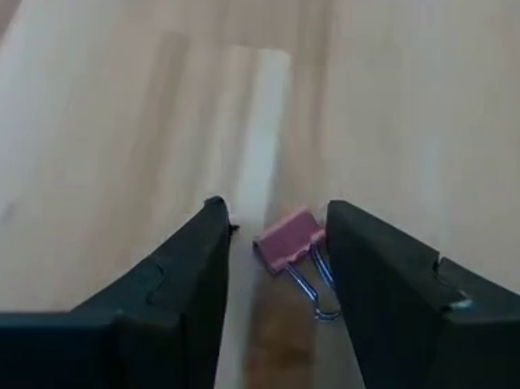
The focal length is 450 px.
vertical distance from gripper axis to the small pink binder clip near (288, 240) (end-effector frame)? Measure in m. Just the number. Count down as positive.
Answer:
+0.002
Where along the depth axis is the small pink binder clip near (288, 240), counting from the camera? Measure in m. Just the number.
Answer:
0.107
